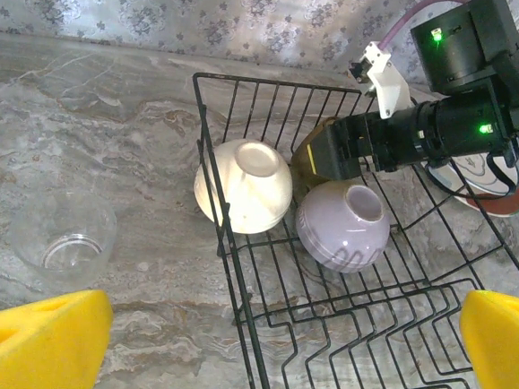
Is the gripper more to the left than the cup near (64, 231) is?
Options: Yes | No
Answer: No
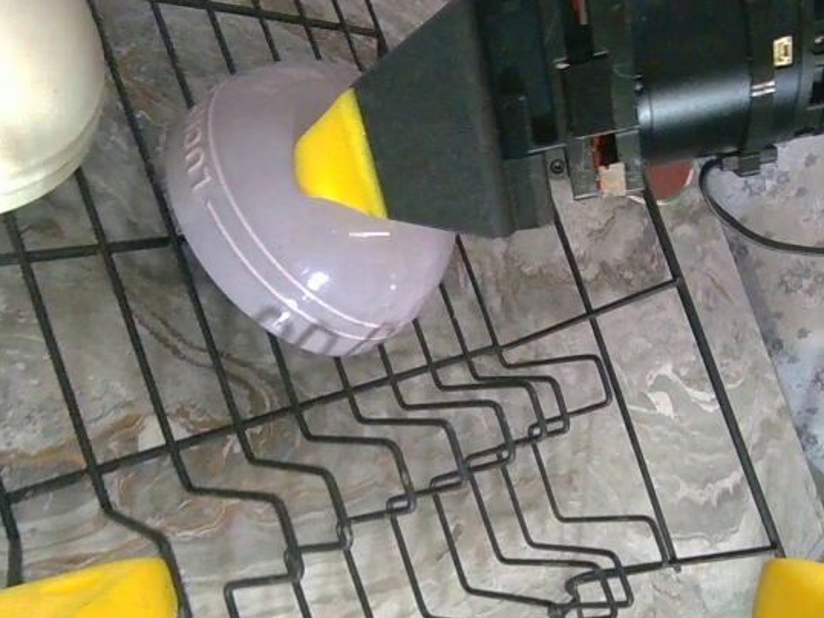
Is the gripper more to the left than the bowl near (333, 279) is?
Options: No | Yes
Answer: No
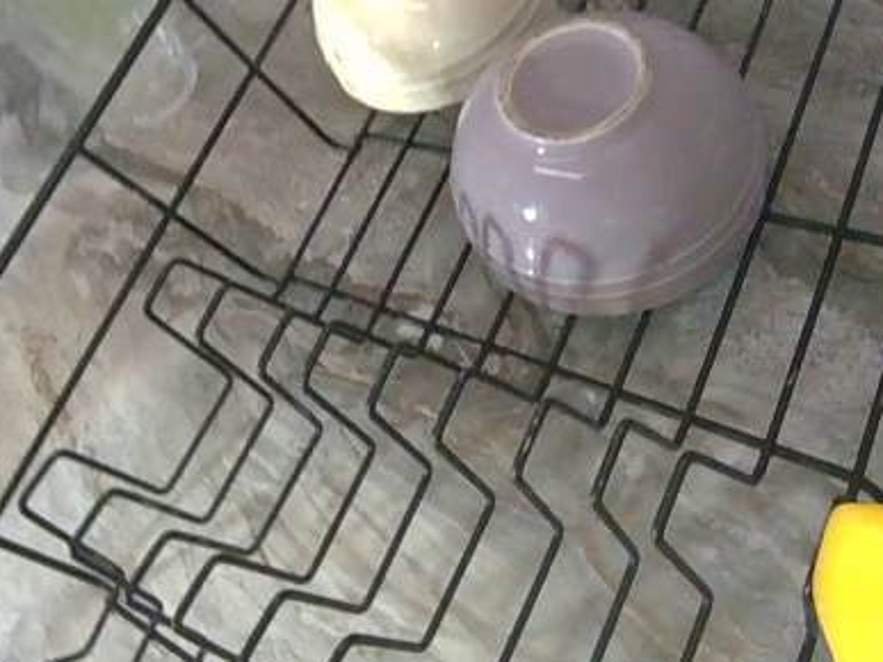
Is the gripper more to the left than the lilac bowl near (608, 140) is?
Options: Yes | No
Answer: Yes
